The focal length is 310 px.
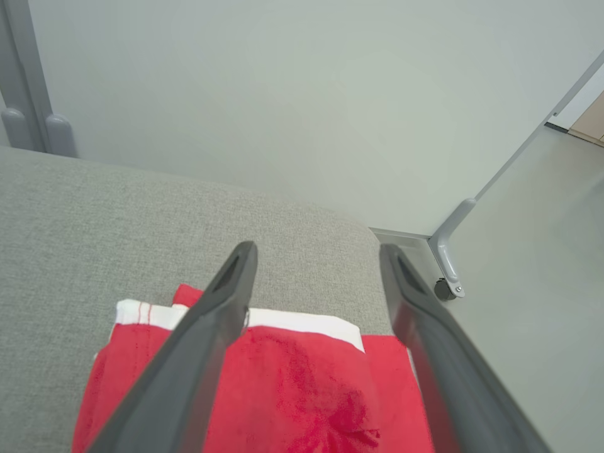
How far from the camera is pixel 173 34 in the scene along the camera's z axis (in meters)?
0.48

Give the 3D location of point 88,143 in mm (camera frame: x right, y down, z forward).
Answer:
(-416, -161, 603)

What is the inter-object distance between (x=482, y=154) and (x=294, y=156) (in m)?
0.44

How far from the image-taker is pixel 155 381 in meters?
0.06

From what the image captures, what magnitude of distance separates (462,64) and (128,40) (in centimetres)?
57.2

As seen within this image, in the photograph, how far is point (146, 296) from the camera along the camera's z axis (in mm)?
243

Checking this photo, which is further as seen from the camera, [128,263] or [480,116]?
[480,116]

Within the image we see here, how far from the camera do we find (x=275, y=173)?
0.69 metres

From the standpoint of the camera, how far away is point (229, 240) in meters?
0.31

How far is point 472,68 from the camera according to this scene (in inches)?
22.18

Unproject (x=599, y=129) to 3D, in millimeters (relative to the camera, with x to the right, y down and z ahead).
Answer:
(2810, -920, 2783)

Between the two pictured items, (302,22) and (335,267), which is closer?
(335,267)

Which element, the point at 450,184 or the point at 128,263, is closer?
the point at 128,263

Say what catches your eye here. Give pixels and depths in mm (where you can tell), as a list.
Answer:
- wall bracket [447, 265]: 866 mm
- floor [582, 265]
- garment [293, 384]: 172 mm

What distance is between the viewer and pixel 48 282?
0.23 m

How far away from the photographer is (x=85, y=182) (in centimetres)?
31.1

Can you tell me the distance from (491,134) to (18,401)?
823mm

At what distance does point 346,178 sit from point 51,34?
0.58 metres
